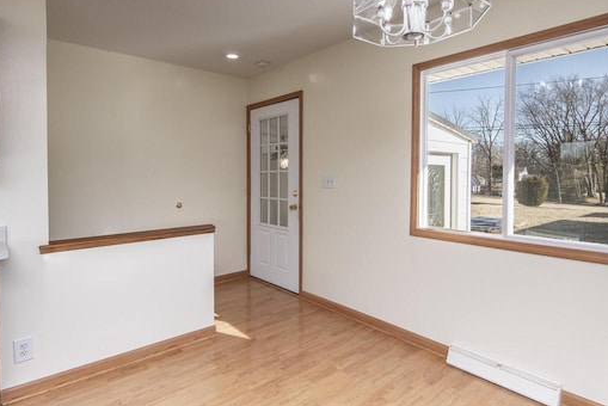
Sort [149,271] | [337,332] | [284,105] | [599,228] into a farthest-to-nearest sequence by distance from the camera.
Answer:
[284,105], [337,332], [149,271], [599,228]

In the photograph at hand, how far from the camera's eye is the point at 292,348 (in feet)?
8.84

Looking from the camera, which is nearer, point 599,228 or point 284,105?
point 599,228

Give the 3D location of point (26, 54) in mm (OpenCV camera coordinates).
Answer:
(-1569, -843, 1950)

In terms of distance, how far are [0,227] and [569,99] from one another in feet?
10.7

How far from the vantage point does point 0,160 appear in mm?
1910

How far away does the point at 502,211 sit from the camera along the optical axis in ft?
7.60

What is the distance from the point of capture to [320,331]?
9.78ft

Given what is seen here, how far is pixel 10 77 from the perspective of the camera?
6.27ft

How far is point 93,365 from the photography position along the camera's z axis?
230cm

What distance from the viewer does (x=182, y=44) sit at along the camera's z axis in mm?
3126

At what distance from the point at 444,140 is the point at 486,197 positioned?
0.52 meters

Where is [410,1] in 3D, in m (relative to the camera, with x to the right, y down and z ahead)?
(0.38, -0.72, 1.24)

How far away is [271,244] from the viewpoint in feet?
13.6

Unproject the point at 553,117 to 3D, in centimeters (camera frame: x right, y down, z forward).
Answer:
(147, -51, 210)

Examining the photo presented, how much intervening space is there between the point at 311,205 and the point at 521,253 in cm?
191

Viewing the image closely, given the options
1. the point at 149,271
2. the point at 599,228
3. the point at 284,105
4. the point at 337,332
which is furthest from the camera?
the point at 284,105

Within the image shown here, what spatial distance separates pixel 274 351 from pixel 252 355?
159mm

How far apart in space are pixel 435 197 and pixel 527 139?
2.40 feet

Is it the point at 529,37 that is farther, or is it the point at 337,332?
the point at 337,332

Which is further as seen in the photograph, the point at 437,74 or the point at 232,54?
the point at 232,54

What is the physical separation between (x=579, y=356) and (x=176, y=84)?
156 inches

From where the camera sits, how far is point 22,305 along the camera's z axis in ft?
6.67
